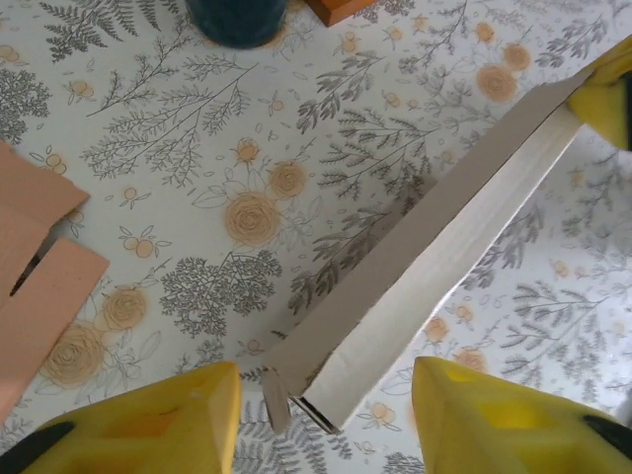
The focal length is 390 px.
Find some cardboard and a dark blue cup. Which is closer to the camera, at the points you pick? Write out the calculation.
Cardboard: at (348, 343), depth ≈ 14.3 cm
Dark blue cup: at (235, 24), depth ≈ 29.0 cm
Comparison: 14.3 < 29.0
Closer: cardboard
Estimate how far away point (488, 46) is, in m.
0.366
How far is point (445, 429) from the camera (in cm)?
7.0
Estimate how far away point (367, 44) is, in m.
0.342
